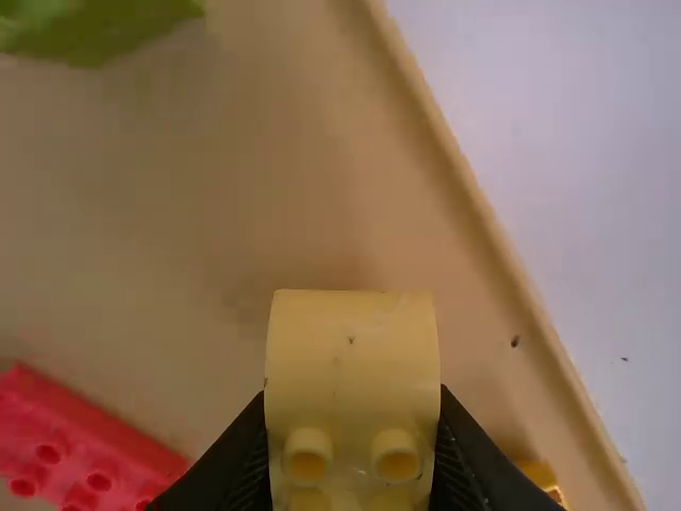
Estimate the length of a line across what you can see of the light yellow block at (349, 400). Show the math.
Physical size: about 3.2 cm
Opposite edges: (265, 400), (438, 400)
Size in pixels = 438 - 265 = 173 px
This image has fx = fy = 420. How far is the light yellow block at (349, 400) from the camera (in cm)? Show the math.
Distance from the camera = focal length * physical size / size in pixels = 420 * 3.2 / 173 = 7.8 cm
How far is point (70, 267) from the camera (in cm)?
12.1
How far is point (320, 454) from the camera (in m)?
0.073
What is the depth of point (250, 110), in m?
0.106
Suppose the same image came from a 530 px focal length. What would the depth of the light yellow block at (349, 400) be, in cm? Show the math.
Distance from the camera = focal length * physical size / size in pixels = 530 * 3.2 / 173 = 9.8 cm
